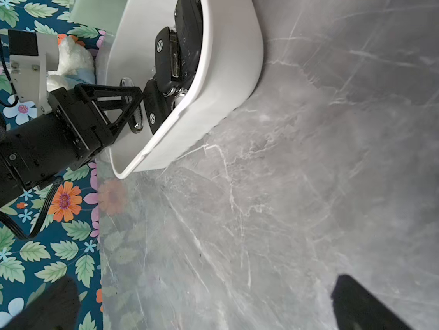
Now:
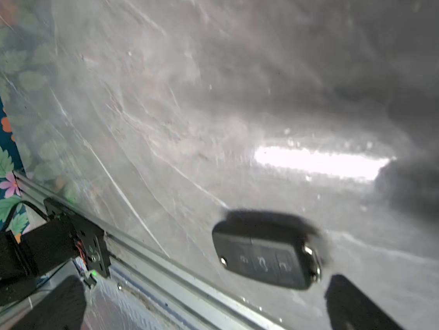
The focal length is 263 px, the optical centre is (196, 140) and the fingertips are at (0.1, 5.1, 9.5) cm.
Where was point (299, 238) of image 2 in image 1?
out of view
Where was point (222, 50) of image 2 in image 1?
[239, 320]
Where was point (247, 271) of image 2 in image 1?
out of view
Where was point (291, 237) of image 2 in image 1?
out of view
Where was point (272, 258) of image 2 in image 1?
out of view
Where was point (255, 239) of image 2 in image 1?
out of view
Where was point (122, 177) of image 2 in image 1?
out of view
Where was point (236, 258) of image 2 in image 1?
out of view
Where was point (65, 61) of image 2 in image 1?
[148, 274]
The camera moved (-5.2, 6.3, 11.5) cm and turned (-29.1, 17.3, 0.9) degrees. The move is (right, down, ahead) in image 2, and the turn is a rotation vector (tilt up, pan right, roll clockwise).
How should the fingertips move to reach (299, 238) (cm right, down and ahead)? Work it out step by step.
Same point in image 1: out of view, so can't triangulate
Depth ≈ 14.1 cm
Right of the camera ≈ 5.5 cm
Down from the camera ≈ 4.9 cm
From the fingertips = (right, down, depth) - fingertips = (5.5, 4.9, 14.1) - (0.1, 5.1, 9.5) = (5.4, -0.2, 4.6) cm
Would the fingertips close on that exact spot? no
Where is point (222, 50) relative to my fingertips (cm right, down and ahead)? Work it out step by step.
Same point in image 1: (239, 320)
Lens distortion: small, but non-square pixels can throw off triangulation
Depth ≈ 14.9 cm
Right of the camera ≈ 1.4 cm
Down from the camera ≈ -4.7 cm
From the fingertips = (right, down, depth) - fingertips = (1.4, -4.7, 14.9) - (0.1, 5.1, 9.5) = (1.3, -9.8, 5.4) cm
Would the fingertips close on that exact spot? no
